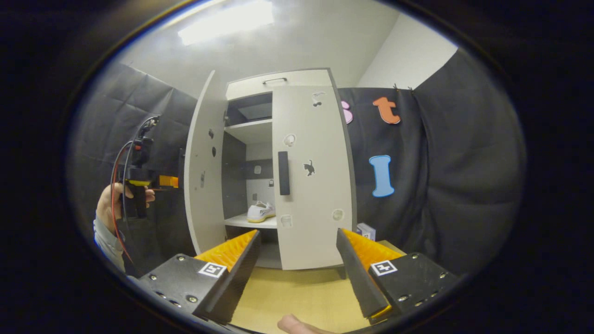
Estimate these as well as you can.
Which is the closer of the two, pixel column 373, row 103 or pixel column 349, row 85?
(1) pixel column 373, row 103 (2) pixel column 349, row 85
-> 1
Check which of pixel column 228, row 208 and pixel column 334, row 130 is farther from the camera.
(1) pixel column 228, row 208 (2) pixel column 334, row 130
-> 1
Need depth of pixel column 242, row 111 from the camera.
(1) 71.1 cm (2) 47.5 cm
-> 1
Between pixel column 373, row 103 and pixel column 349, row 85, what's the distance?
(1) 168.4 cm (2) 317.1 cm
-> 1
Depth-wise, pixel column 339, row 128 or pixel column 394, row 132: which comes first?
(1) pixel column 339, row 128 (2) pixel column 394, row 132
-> 1
